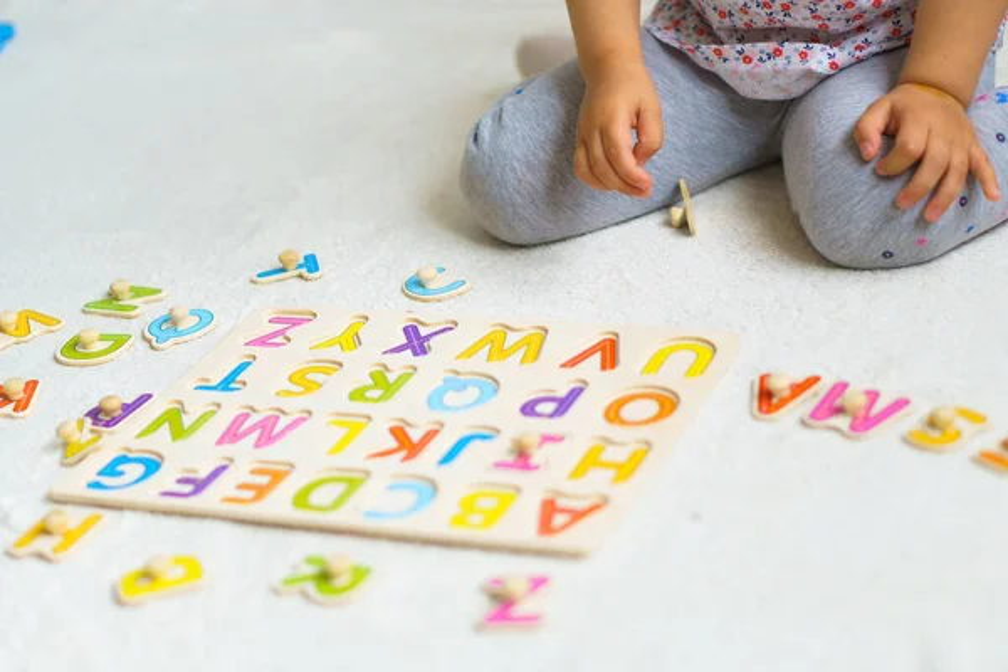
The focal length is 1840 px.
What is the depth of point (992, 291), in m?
0.97
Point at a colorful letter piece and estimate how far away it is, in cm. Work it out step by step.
Pixel: (862, 419)
Opposite edges: (803, 419), (909, 410)
Apparent size = √((909 - 803)² + (419 - 410)²) = 106 px
Physical size ≈ 5.1 cm
Depth = focal length · physical size / apparent size = 1840 · 5.1 / 106 = 88.5 cm
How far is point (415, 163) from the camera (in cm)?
122.6
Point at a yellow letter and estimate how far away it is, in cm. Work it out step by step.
Pixel: (506, 350)
Opposite edges: (456, 358), (541, 345)
Apparent size = √((541 - 456)² + (358 - 345)²) = 86 px
Physical size ≈ 4.5 cm
Depth = focal length · physical size / apparent size = 1840 · 4.5 / 86 = 96.3 cm
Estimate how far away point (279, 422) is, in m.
0.92
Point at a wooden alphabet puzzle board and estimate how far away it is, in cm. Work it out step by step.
Pixel: (414, 425)
Opposite edges: (66, 471), (696, 410)
Apparent size = √((696 - 66)² + (471 - 410)²) = 633 px
Physical size ≈ 31.1 cm
Depth = focal length · physical size / apparent size = 1840 · 31.1 / 633 = 90.4 cm
